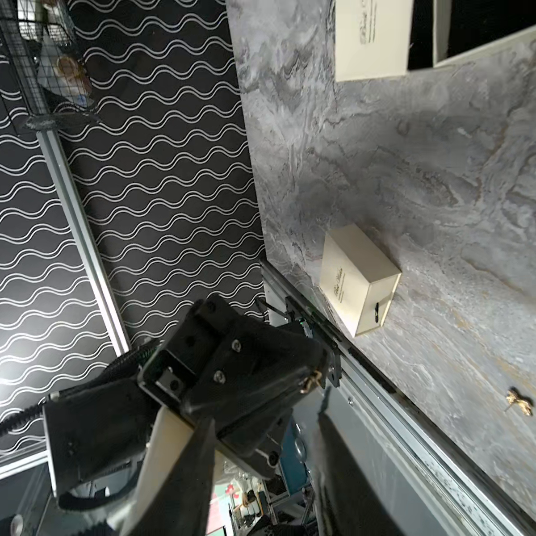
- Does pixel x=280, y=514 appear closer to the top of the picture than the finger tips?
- Nope.
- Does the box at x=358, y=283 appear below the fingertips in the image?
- Nope.
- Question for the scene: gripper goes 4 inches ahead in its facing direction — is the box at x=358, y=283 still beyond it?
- yep
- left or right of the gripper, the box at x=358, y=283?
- From what I can see, right.
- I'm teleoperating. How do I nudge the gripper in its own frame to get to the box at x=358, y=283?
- You'd move 3.3 inches to the right, 2.2 inches down and 7.3 inches forward.
